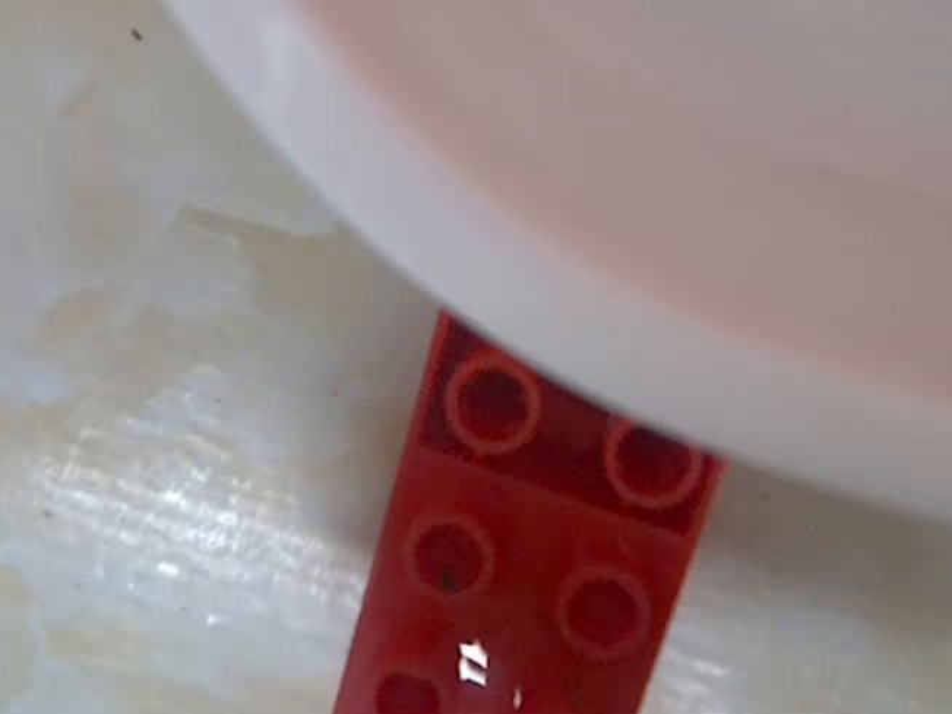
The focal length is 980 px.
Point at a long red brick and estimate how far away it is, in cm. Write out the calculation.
Position in the image: (506, 629)
Endpoints: (369, 581), (649, 678)
Apparent size = sqrt((649 - 369)^2 + (678 - 581)^2) = 296 px
True size: about 3.1 cm
Distance from the camera = focal length * true size / apparent size = 980 * 3.1 / 296 = 10.3 cm
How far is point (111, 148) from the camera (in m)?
0.12
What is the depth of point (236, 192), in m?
0.12
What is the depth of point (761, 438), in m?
0.05
